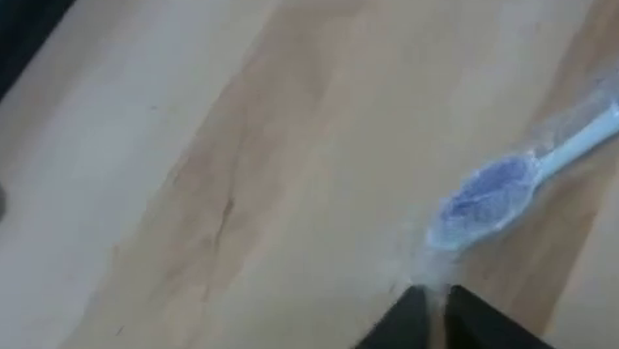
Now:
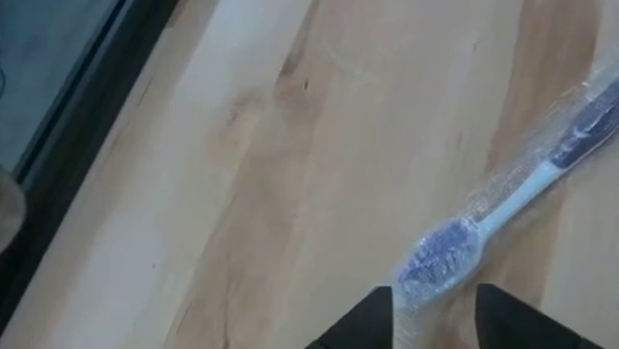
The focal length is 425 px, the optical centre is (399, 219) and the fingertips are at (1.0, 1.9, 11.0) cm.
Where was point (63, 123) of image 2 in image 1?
out of view
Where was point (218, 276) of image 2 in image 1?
[230, 130]
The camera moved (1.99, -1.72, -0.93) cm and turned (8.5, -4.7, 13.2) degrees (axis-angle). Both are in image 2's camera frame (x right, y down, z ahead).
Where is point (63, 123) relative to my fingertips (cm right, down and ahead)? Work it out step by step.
In image 1: out of view, so can't triangulate
Depth ~ 20.4 cm
Right of the camera ~ -16.4 cm
Down from the camera ~ -4.7 cm
From the fingertips = (right, down, depth) - fingertips = (-16.4, -4.7, 20.4) - (1.0, 1.9, 11.0) = (-17.4, -6.6, 9.4) cm
Between the fingers? no
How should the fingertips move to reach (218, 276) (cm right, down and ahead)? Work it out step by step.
In image 1: (230, 130)
Lens distortion: small
Corrected for the turn = (230, 130) rotated by (-8.5, 4.7, -13.2) degrees = (263, 230)
Shift in y = 230 - 276 = -46 px
Pixels from centre = 230 - 219 = 11 px
Depth = (focal length * move down - pixels from centre * move ahead) / shift = (425 * (-1.72) - 11 * (-0.93)) / (-46) = (-731 - (-10.23)) / (-46) = -720.77 / (-46) = 15.7 cm
Right of the camera = (x - centre x) * depth / focal length = (218 - 399) * 15.7 / 425 = -6.7 cm
Down from the camera = (y - centre y) * depth / focal length = (276 - 219) * 15.7 / 425 = 2.1 cm
From the fingertips = (right, down, depth) - fingertips = (-6.7, 2.1, 15.7) - (1.0, 1.9, 11.0) = (-7.7, 0.2, 4.7) cm
Between the fingers? no
